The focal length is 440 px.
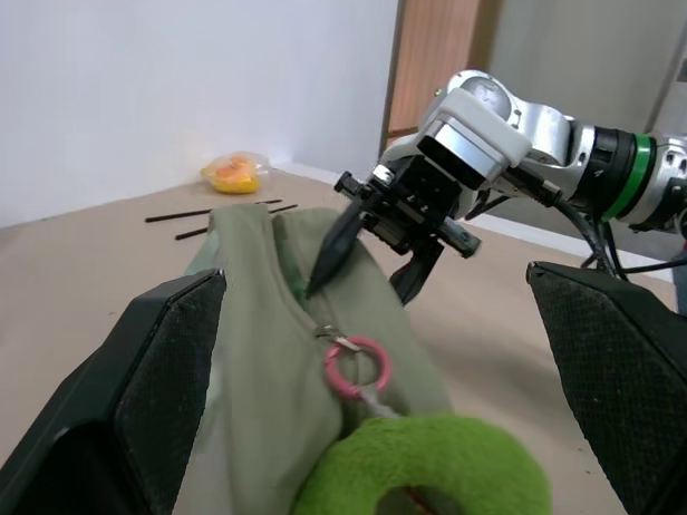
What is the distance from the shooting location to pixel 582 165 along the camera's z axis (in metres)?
0.293

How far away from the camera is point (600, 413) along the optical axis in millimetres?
76

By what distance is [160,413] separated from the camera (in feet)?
0.218

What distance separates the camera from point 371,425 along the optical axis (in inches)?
6.70

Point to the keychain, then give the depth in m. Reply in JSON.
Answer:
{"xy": [427, 481], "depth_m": 0.154}

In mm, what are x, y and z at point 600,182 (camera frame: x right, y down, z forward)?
(174, -51, 298)

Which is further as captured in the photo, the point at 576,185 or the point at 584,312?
the point at 576,185

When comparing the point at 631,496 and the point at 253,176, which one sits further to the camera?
the point at 253,176

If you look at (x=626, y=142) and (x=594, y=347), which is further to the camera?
(x=626, y=142)

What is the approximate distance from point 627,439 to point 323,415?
0.131 m

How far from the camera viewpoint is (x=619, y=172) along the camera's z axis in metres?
0.295

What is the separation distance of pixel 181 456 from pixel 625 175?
12.72 inches

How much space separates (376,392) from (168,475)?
5.33 inches

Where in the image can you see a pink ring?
(357,367)

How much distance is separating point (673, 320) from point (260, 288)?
18.2 cm

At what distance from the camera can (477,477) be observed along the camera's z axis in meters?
0.150

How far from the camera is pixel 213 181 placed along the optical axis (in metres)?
0.748

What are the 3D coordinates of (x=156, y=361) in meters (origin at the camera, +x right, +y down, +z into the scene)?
(-0.029, 0.016, 0.067)

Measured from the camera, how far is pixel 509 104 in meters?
0.278
